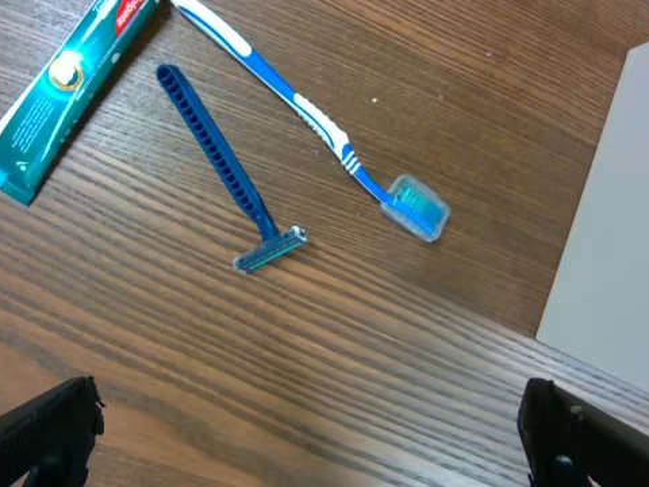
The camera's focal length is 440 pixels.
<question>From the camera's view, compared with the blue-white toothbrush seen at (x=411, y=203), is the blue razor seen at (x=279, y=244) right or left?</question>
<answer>left</answer>
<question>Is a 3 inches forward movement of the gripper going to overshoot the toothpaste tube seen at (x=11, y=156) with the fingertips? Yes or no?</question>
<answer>no</answer>
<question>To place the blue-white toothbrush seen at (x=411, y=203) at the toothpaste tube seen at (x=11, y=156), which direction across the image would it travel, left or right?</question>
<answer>left</answer>
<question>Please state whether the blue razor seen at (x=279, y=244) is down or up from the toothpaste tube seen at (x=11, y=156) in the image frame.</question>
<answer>down</answer>
